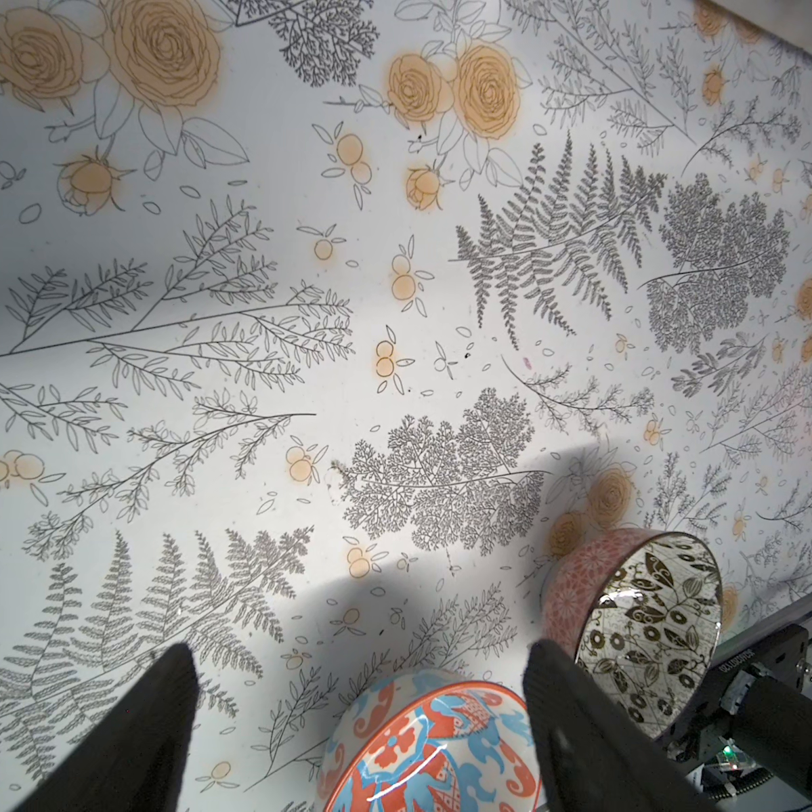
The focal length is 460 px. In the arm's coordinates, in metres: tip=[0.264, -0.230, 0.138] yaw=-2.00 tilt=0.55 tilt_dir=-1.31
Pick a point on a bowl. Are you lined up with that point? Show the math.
Bowl: at (433, 742)
Spot straight below the gripper: (240, 490)
Gap right in the picture: about 0.099 m
Gap up in the picture: about -0.147 m
Picture right, in the arm's axes = (cos(yaw), sin(yaw)) = (cos(-2.00), sin(-2.00)) = (-0.416, -0.909)
Picture up, in the arm's axes = (-sin(yaw), cos(yaw)) = (0.909, -0.416)
Move = gap right * picture right + gap up * picture up = 0.099 * (-0.416, -0.909) + (-0.147) * (0.909, -0.416) = (-0.175, -0.029) m
Target = tip + move = (0.264, -0.230) + (-0.175, -0.029) = (0.089, -0.259) m
Length of the move = sqrt((-0.175)^2 + (-0.029)^2) = 0.177 m
Lined up (within 0.02 m)? 0.177 >= 0.02, so no
